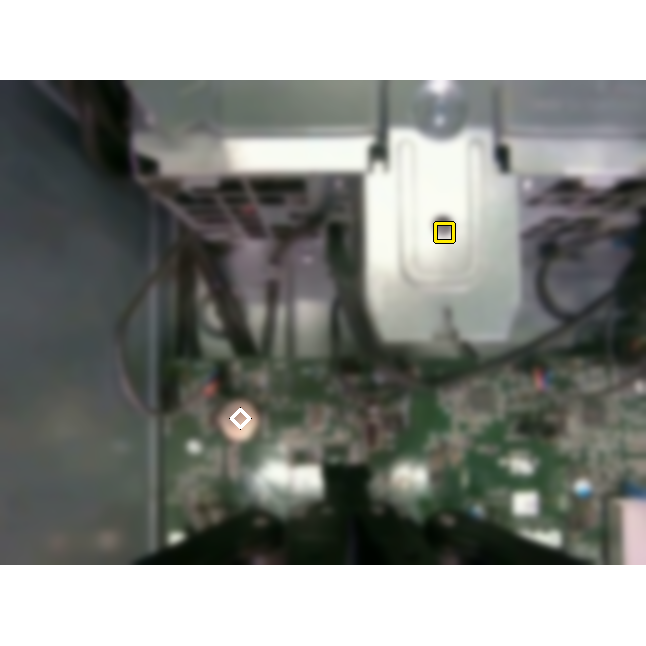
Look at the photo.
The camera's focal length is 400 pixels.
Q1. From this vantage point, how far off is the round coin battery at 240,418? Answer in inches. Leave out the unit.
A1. 7.8

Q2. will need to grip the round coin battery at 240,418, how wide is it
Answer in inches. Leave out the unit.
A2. 0.9

